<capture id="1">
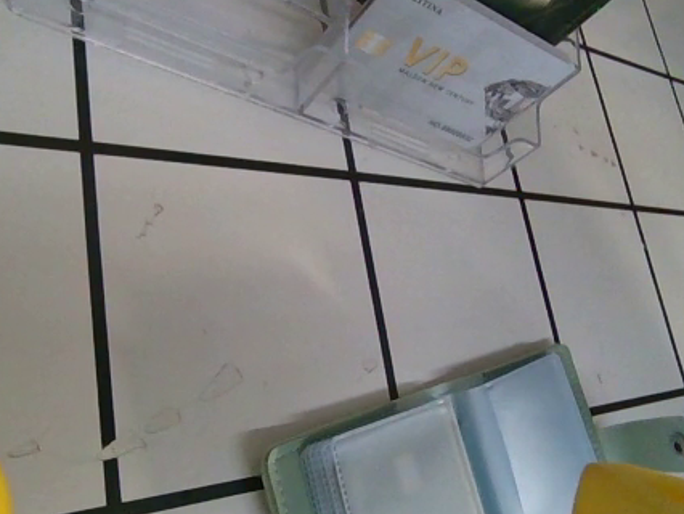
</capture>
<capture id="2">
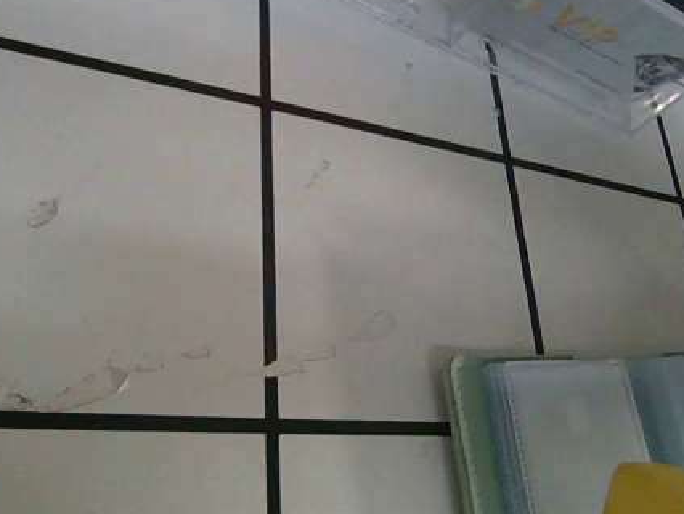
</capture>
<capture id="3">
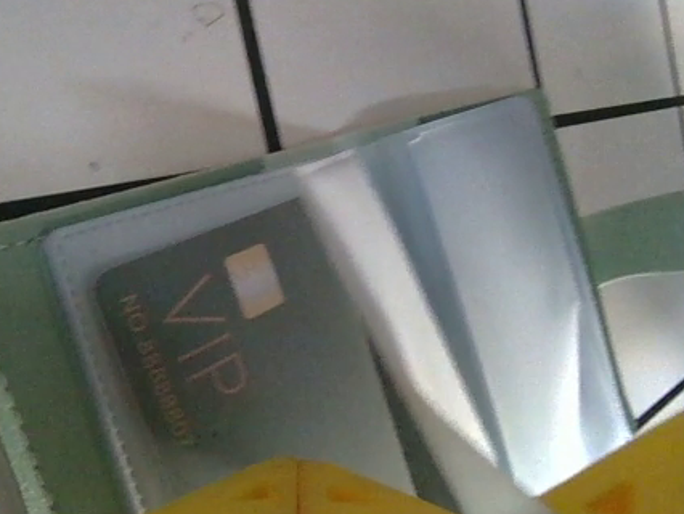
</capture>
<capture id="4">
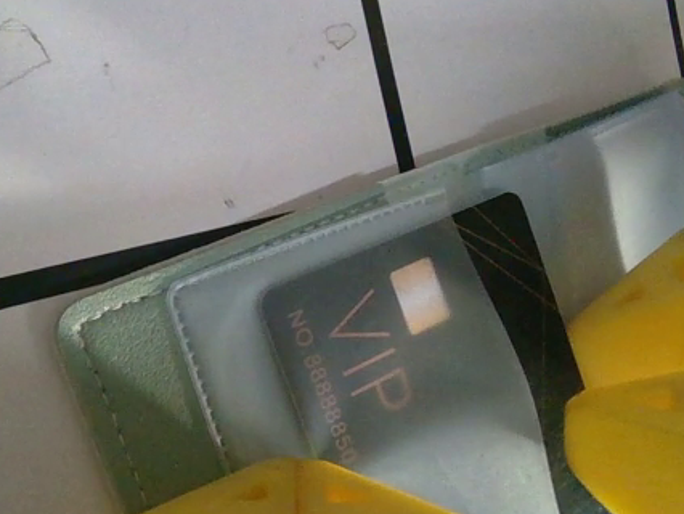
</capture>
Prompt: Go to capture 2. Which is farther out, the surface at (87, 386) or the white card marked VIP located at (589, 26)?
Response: the white card marked VIP located at (589, 26)

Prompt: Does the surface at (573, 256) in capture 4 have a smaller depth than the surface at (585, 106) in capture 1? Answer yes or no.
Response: yes

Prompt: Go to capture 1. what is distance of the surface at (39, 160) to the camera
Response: 16.7 centimetres

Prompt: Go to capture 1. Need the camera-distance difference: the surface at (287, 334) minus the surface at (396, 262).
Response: -4.0 centimetres

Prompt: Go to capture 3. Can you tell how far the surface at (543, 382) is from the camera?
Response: 15.6 centimetres

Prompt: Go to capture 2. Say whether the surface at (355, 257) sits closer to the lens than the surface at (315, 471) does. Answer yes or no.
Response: no

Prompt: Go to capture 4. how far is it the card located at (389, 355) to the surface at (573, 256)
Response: 5.2 centimetres

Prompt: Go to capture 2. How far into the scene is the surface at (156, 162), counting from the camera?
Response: 17.5 centimetres

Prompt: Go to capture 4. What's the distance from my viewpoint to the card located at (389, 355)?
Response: 10.2 centimetres

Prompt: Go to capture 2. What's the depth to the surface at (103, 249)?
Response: 15.9 centimetres

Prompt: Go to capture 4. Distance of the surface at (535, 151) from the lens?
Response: 12.8 centimetres

